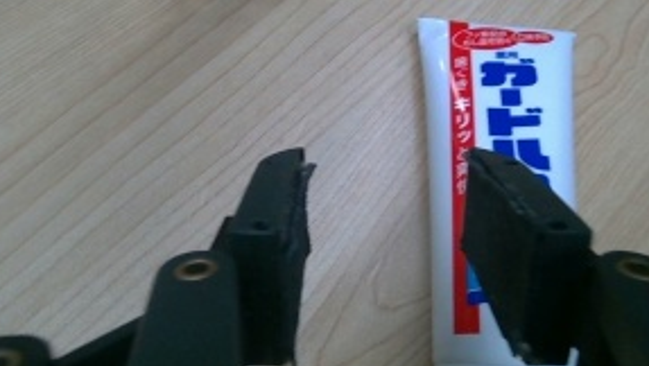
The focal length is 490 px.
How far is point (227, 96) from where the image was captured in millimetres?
188

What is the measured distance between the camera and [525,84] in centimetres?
16.4

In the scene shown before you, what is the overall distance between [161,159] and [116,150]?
0.057 ft

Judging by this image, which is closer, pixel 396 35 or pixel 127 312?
pixel 127 312

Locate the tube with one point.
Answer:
[505,102]

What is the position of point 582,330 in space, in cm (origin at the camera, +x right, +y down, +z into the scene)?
(3.8, 2.2, 7.3)

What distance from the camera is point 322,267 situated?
16.6 cm

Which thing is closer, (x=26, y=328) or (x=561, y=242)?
(x=561, y=242)

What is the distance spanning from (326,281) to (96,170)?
0.092m

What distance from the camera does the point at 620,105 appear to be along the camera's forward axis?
18.6cm

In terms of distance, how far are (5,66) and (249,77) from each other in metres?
0.097

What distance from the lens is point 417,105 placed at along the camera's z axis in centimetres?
18.6

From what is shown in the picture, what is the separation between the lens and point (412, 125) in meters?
0.183

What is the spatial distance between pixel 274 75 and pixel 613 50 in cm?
13.8

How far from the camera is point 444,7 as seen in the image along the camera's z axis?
0.201 metres

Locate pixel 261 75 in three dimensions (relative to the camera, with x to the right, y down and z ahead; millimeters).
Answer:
(-25, -42, 191)

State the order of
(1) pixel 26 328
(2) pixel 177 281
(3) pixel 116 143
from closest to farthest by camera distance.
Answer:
(2) pixel 177 281 → (1) pixel 26 328 → (3) pixel 116 143

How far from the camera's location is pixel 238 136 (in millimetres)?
182
